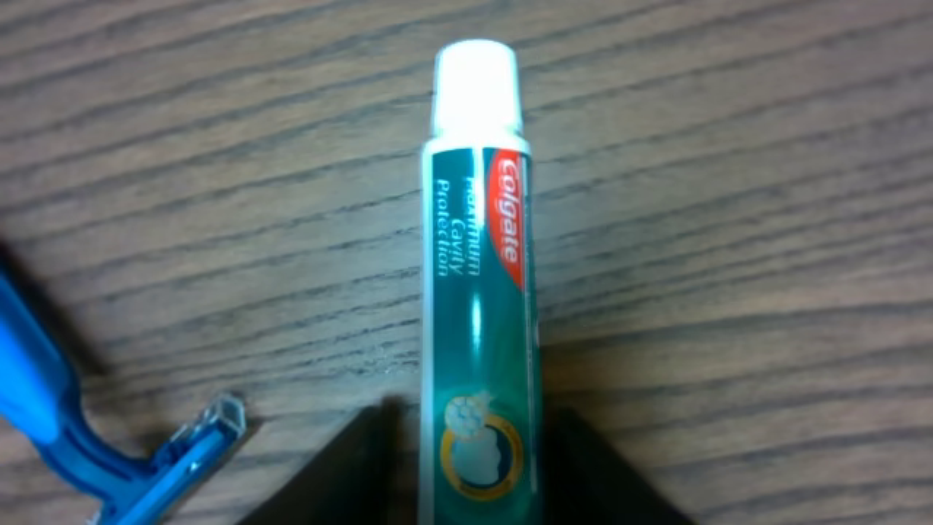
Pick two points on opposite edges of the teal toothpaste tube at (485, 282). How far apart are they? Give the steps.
Real size ~ 1.9 cm
Edges: (424, 282), (532, 282)
Size in the image = 532 - 424 = 108 px
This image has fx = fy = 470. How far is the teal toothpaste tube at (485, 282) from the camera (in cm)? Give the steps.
Distance from the camera = focal length * real size / size in the image = 470 * 1.9 / 108 = 8.3 cm
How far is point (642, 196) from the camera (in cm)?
10.6
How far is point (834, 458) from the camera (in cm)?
9.8
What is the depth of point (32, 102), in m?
0.113
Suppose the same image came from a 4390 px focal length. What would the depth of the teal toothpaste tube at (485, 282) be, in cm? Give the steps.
Distance from the camera = focal length * real size / size in the image = 4390 * 1.9 / 108 = 77.2 cm
